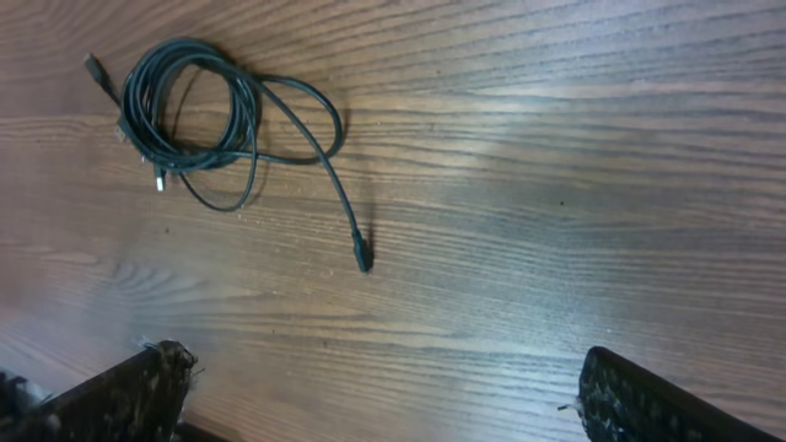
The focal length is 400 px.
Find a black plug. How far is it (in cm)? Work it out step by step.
Position in the image: (364, 253)
Opposite edges: (356, 229), (369, 270)
Apparent size = √((369 − 356)² + (270 − 229)²) = 43 px
Actual size ≈ 3.3 cm
Depth = focal length × actual size ÷ apparent size = 400 × 3.3 ÷ 43 = 30.7 cm
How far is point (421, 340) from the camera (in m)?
0.298
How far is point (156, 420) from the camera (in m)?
0.080
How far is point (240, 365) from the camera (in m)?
0.404
